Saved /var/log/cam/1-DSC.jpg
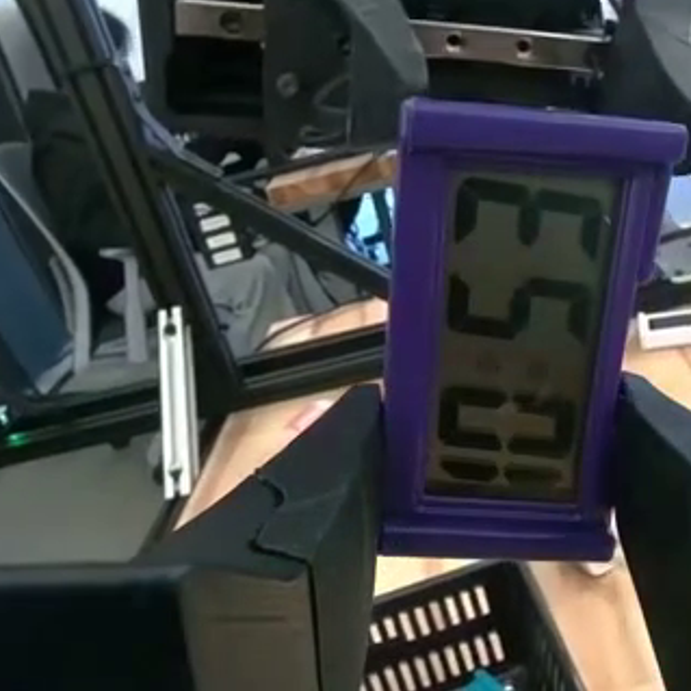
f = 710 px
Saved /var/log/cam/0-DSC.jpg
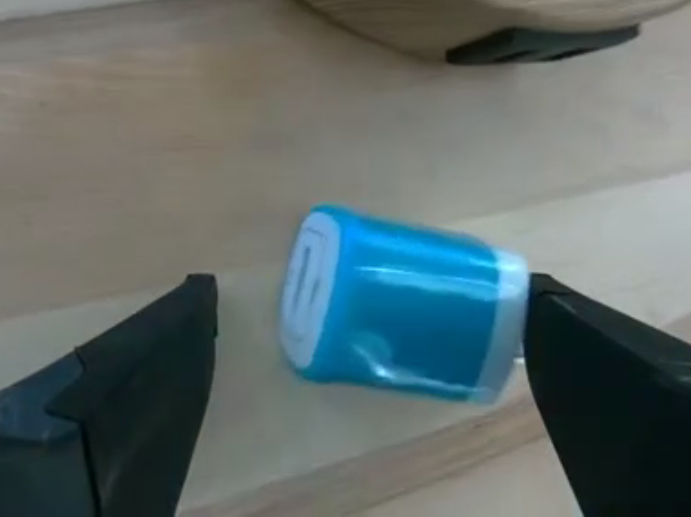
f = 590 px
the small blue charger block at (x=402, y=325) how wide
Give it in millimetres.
26
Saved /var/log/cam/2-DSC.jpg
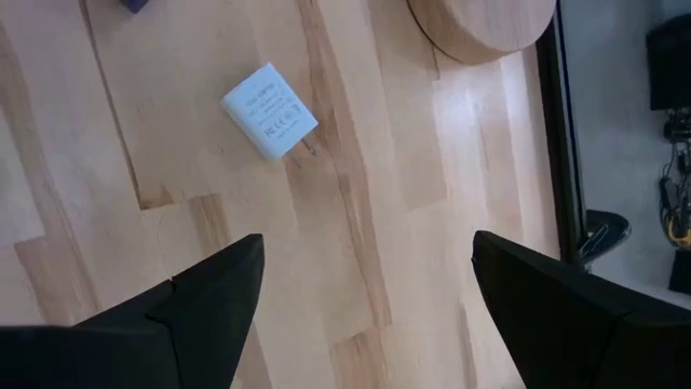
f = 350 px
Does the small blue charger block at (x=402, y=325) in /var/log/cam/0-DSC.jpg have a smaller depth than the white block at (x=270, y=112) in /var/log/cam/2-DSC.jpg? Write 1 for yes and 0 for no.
1
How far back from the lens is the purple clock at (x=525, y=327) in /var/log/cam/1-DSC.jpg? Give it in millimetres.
92
